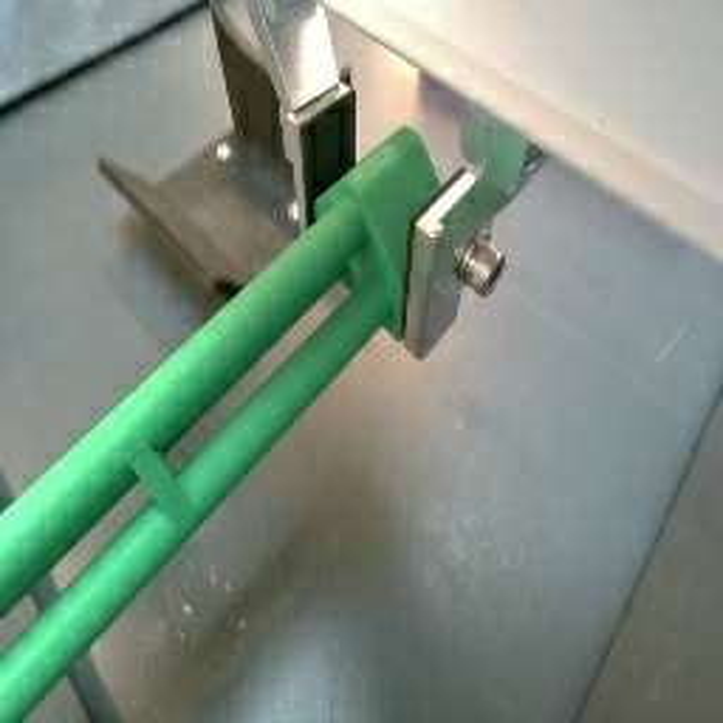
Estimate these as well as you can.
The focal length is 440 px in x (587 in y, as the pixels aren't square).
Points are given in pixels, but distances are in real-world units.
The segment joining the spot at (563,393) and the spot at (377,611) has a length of 12.5 cm.
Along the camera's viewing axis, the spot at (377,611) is 18.0 cm out.
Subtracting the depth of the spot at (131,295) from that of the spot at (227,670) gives -9.5 cm.
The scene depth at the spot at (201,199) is 29.6 cm.
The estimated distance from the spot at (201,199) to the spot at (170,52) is 18.7 cm.
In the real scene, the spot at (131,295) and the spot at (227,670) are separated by 17.7 cm, point to point.
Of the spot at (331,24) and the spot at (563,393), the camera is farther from the spot at (331,24).
